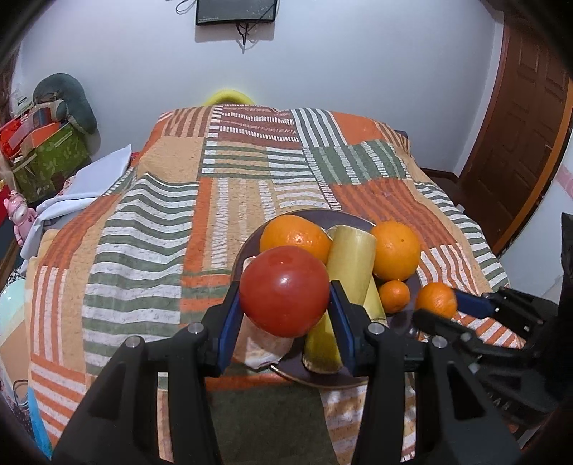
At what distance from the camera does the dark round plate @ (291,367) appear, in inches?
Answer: 5.8 inches
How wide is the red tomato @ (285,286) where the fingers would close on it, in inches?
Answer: 1.7 inches
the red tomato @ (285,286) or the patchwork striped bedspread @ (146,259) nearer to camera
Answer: the red tomato
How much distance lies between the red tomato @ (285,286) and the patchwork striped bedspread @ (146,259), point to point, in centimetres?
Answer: 18.4 centimetres
